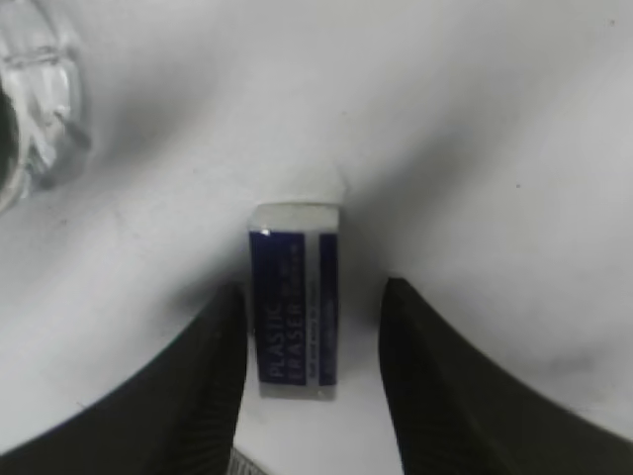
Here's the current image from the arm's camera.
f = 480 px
Relative to the camera, is the blue-sleeved eraser farther off than the surface at (x=428, y=342)? -> Yes.
Which of these is closer to the viewer: the surface at (x=600, y=380) or the surface at (x=275, y=85)? -> surface at (x=275, y=85)
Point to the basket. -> Basket not found.
